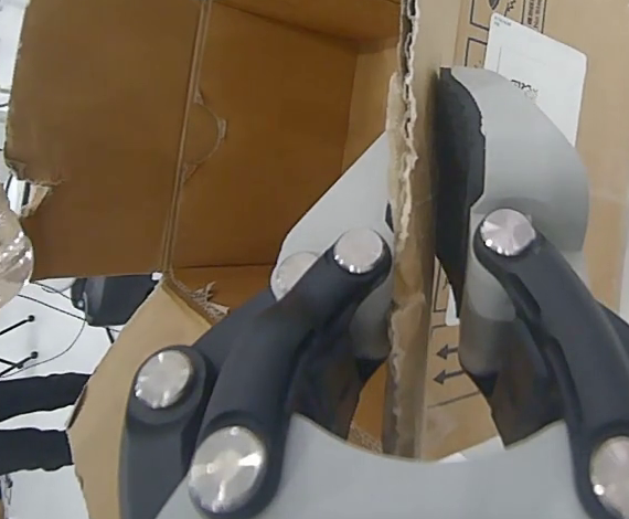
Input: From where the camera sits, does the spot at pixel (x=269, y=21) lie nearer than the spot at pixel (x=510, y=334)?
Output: no
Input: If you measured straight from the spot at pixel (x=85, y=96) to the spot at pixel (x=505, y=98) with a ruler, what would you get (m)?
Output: 0.348 m
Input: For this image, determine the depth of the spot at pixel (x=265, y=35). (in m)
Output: 0.423 m
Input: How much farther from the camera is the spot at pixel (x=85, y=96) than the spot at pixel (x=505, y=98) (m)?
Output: 0.280 m
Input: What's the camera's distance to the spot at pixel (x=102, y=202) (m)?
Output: 0.403 m
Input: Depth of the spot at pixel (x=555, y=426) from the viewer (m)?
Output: 0.067 m
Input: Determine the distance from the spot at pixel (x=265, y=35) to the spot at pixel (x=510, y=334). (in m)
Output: 0.394 m
